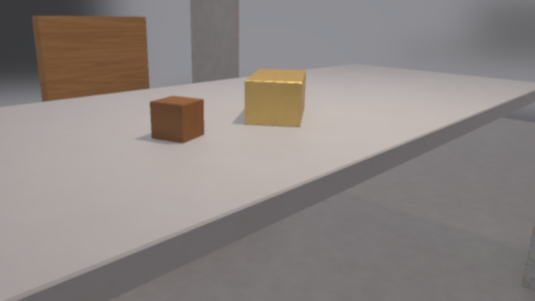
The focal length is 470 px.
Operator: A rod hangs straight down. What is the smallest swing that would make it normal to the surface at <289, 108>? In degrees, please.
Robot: 90
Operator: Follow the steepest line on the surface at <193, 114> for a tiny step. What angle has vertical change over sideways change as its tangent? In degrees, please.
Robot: 90
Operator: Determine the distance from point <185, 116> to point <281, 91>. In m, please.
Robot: 0.146
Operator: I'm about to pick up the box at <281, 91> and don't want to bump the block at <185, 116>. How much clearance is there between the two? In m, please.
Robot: 0.076
